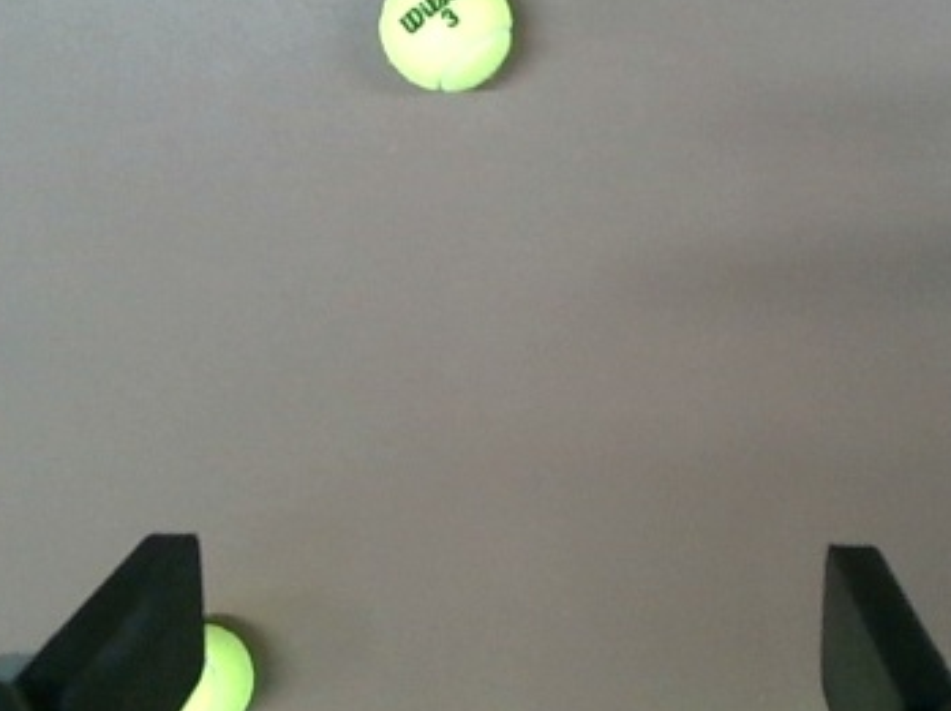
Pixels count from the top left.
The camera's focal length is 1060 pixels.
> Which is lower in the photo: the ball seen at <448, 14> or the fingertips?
the fingertips
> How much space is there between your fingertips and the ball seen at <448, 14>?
16.0 inches
